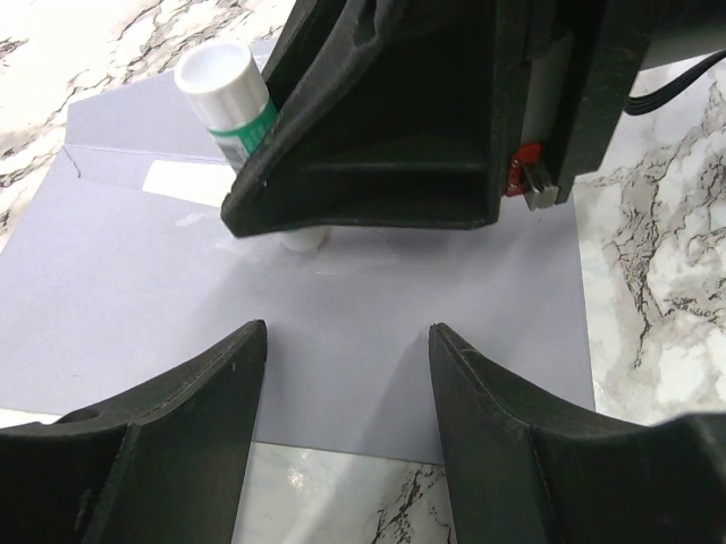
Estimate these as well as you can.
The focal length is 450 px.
Input: What's the z-distance of pixel [568, 279] from the camera?
Output: 16.6 centimeters.
Input: Seen from the camera, which is farther off, pixel [286, 397] or pixel [125, 101]?
Output: Pixel [125, 101].
Input: Any idea how far pixel [125, 101] is from pixel [568, 279]?
Output: 21.0 centimeters.
